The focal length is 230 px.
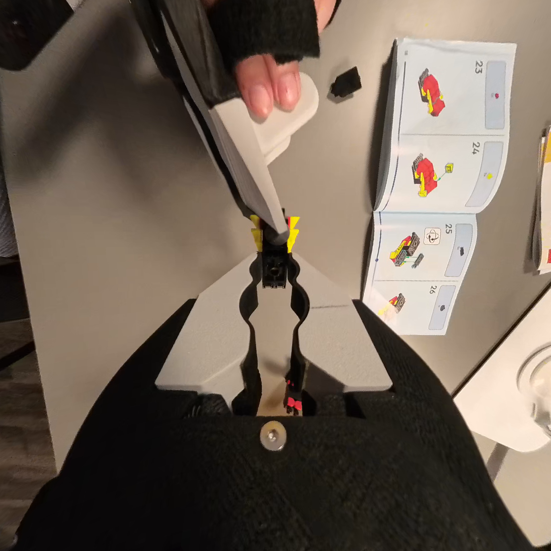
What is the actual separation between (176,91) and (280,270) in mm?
177

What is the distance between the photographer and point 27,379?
1051mm

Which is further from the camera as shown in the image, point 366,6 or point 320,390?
point 366,6

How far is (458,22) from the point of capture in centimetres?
18.6

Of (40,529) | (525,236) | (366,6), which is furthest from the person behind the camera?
(525,236)

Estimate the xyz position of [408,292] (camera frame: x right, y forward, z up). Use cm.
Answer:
(14.2, 24.5, -1.8)

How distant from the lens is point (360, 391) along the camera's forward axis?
6.3cm

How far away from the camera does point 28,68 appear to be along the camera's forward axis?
0.18 meters

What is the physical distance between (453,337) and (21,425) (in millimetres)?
1783

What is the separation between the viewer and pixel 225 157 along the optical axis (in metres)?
0.11

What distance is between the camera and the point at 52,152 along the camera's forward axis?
200 mm

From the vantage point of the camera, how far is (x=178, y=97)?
19.3 centimetres

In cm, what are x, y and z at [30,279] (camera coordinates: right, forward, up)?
(-24.3, 22.9, -0.4)

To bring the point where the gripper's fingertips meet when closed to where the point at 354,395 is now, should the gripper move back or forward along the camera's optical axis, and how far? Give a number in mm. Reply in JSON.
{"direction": "back", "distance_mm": 91}

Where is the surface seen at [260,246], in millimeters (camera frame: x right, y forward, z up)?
(-10, 152, 19)

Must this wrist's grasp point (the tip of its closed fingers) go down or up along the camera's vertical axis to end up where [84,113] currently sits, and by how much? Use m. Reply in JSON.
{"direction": "up", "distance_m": 0.122}

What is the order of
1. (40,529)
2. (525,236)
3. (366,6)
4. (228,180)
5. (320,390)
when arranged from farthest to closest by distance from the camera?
(525,236), (366,6), (228,180), (320,390), (40,529)

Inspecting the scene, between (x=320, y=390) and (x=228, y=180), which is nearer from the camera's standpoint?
(x=320, y=390)

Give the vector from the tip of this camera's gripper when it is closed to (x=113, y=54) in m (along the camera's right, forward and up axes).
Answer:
(-0.128, 0.030, 0.162)

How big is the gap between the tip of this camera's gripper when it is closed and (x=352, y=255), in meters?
0.12

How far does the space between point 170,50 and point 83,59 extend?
0.13 meters

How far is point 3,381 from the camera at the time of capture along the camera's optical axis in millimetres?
1051

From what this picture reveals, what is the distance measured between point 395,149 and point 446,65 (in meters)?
0.08

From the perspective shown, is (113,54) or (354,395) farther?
(113,54)

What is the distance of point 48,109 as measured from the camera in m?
0.19

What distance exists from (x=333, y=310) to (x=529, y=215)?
28.1 centimetres

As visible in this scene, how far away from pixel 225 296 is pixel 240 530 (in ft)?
0.23
